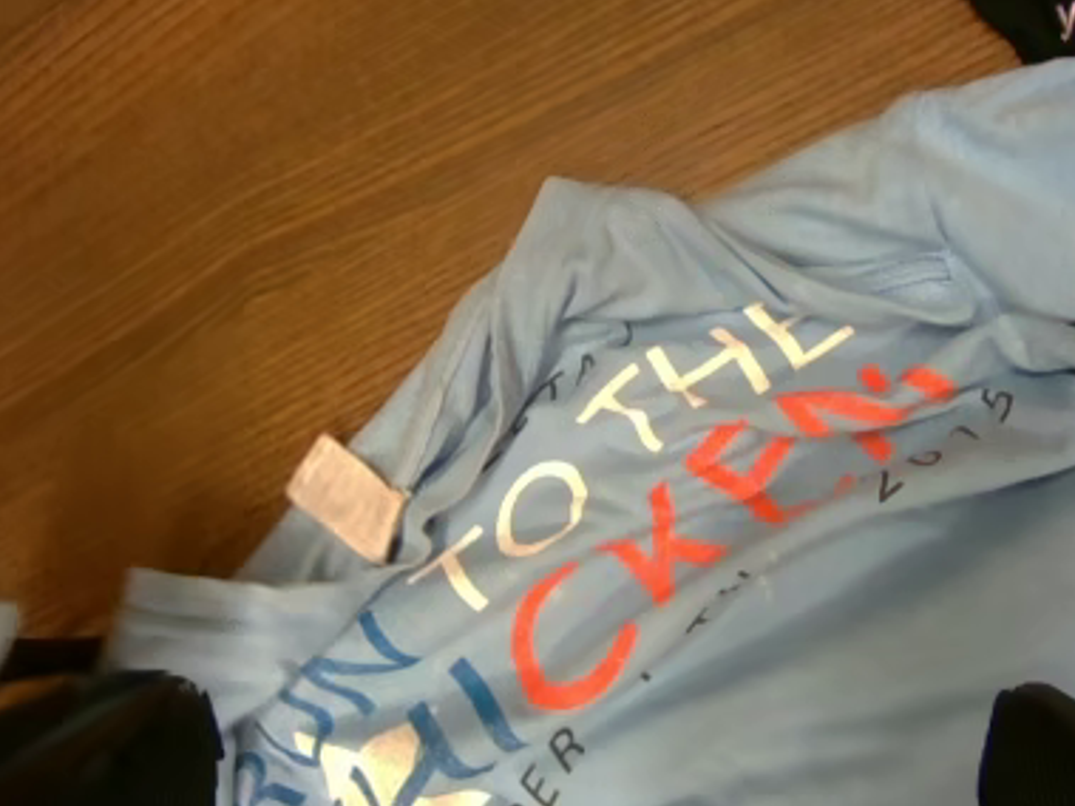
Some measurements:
**Question:** Which has the larger depth value, the white tag or the light blue T-shirt?
**Answer:** the white tag

**Question:** What's the white tag's width?
**Answer:** 26 mm

